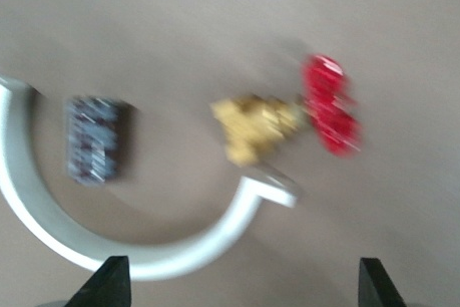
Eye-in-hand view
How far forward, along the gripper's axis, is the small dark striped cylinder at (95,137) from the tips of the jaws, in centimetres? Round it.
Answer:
6 centimetres
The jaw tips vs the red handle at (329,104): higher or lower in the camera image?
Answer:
Lower
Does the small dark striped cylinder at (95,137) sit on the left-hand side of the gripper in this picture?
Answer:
Yes
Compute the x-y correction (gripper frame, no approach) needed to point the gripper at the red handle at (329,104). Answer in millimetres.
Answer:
Right by 39 millimetres; up by 73 millimetres
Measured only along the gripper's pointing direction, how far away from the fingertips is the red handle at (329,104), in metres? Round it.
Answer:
0.03 metres
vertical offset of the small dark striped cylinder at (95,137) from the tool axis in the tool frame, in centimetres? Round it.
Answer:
Up by 5 centimetres
